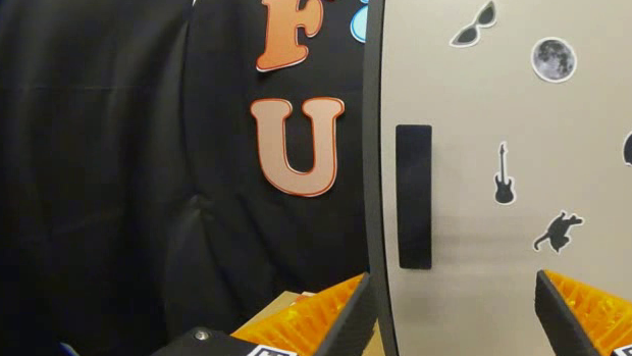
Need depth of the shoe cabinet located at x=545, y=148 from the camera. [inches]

About 9.3in

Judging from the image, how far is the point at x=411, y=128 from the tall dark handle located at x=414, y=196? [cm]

About 6.6cm

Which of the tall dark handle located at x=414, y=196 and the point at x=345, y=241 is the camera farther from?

The point at x=345, y=241

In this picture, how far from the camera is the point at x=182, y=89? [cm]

About 110.0cm

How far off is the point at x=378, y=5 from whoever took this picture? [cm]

About 26.6cm

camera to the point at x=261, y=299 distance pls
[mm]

About 1103mm

